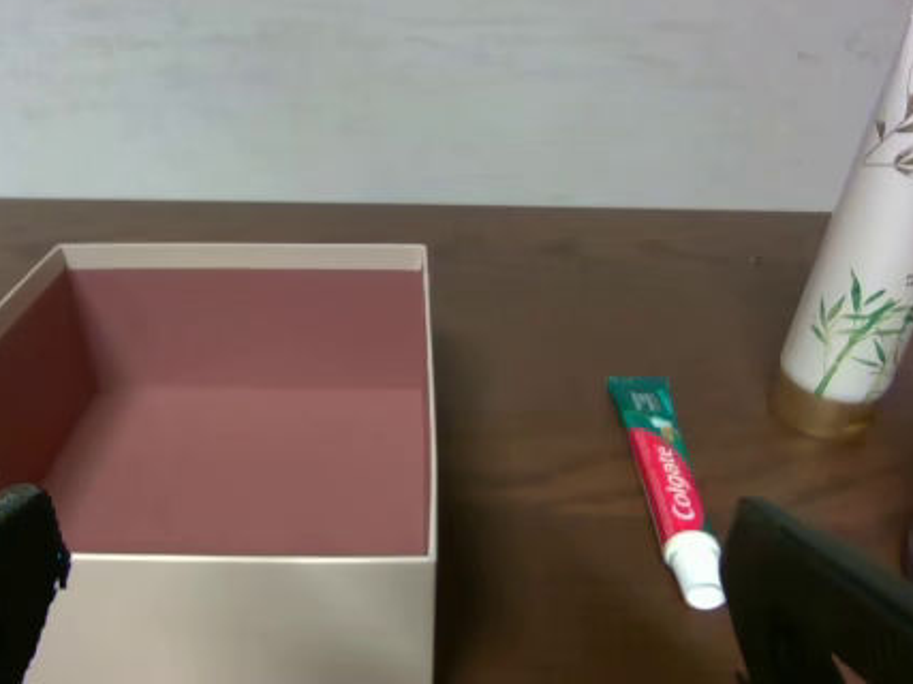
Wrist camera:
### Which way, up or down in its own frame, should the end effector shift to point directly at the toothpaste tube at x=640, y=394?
Move the gripper down.

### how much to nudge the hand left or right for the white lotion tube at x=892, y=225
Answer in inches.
8.6 inches right, roughly.

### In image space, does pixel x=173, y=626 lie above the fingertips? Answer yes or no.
No.

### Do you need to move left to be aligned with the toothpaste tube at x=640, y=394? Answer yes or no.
No.

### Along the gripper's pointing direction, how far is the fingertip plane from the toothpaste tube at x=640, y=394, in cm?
Close to 24.5 centimeters.

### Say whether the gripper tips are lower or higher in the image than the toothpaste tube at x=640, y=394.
In the image, the gripper tips appear lower than the toothpaste tube at x=640, y=394.

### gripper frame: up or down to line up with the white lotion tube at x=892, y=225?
Move down.

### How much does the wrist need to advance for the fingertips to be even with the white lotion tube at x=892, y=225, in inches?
Close to 8.3 inches.

